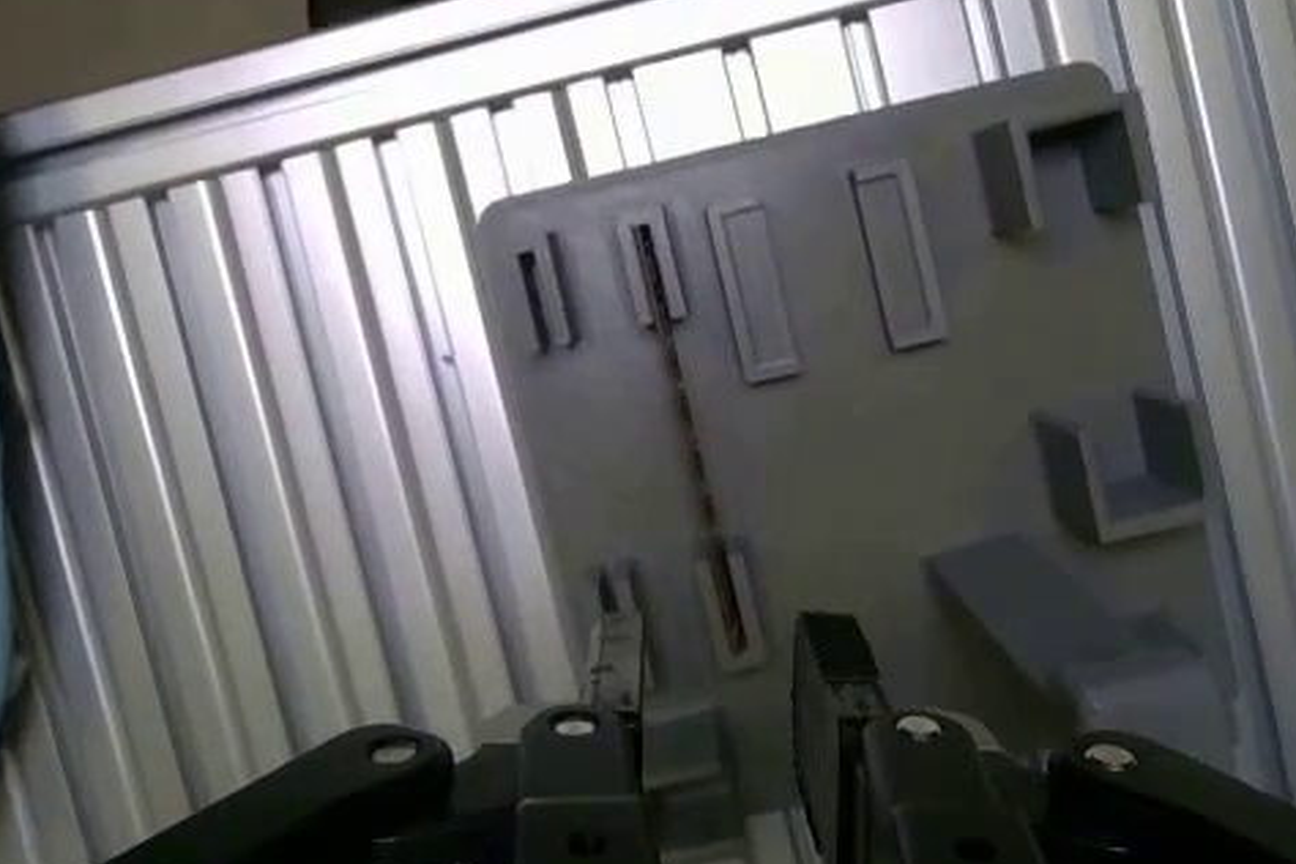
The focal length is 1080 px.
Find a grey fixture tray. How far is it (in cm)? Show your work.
Pixel: (947, 433)
Endpoints: (544, 529), (1192, 405)
Apparent size = √((1192 - 544)² + (529 - 405)²) = 660 px
Real size ≈ 20.2 cm
Distance from the camera = focal length · real size / apparent size = 1080 · 20.2 / 660 = 33.1 cm
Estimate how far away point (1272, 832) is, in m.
0.096
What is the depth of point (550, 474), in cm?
35.2
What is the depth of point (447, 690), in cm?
36.2
